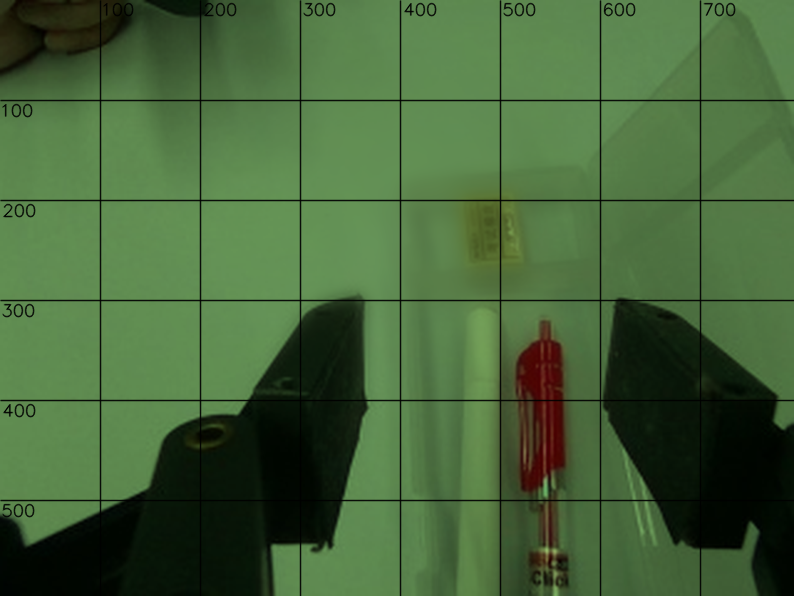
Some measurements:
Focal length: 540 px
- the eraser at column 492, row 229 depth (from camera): 0.208 metres.
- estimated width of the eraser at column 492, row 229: 0.022 metres.
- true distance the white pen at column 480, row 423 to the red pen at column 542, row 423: 0.021 metres.
